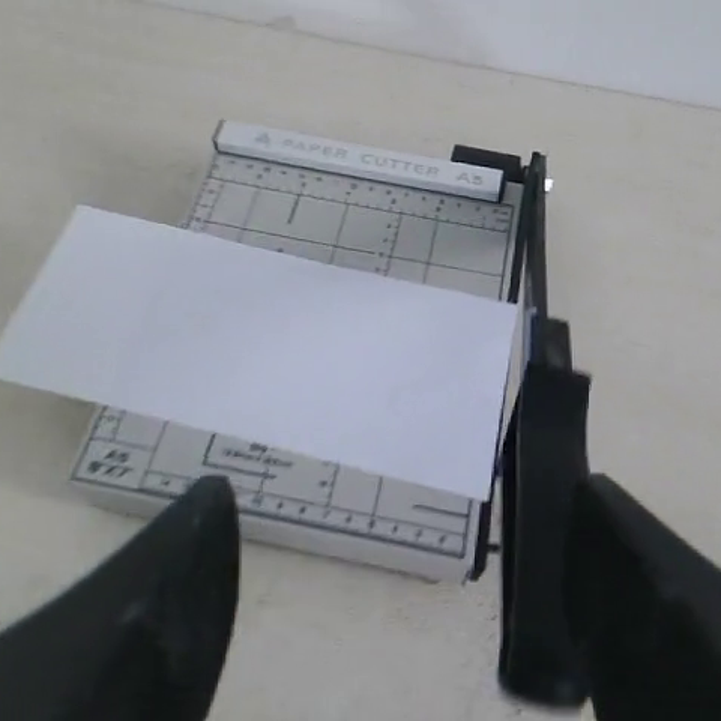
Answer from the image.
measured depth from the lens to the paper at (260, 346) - 14.2 in
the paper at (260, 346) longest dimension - 9.6 in
